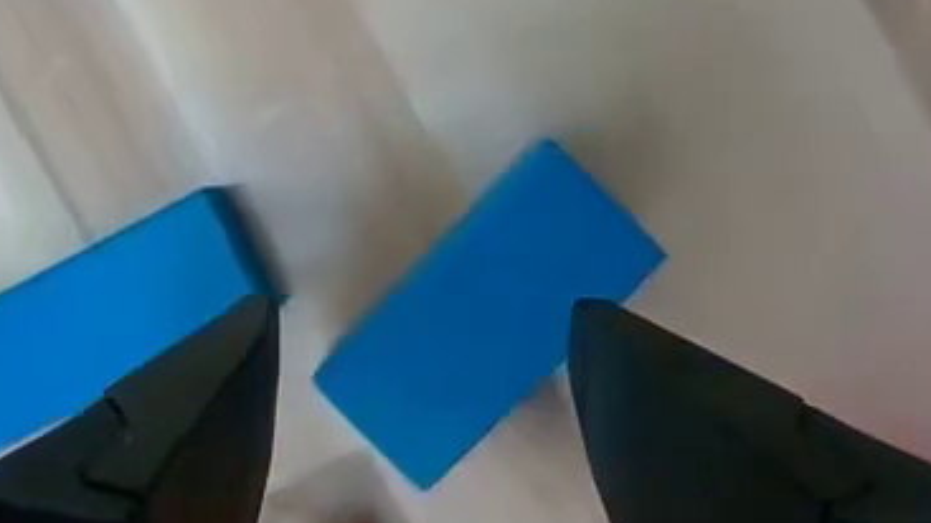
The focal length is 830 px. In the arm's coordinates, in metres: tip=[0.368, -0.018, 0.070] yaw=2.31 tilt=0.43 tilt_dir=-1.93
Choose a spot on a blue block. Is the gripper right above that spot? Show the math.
Blue block: pixel (452, 351)
Spot straight below the gripper: (453, 307)
Offset right in the picture ≈ 0.000 m
Offset up in the picture ≈ -0.008 m
Picture right, in the arm's axes = (cos(yaw), sin(yaw)) = (cos(2.31), sin(2.31)) = (-0.674, 0.739)
Picture up, in the arm's axes = (-sin(yaw), cos(yaw)) = (-0.739, -0.674)
Move = offset right * picture right + offset up * picture up = 0.000 * (-0.674, 0.739) + (-0.008) * (-0.739, -0.674) = (0.006, 0.005) m
New position = tip + move = (0.368, -0.018) + (0.006, 0.005) = (0.374, -0.013) m
Distance to move = sqrt(0.006^2 + 0.005^2) = 0.008 m
Lined up (within 0.02 m)? 0.008 < 0.02, so yes
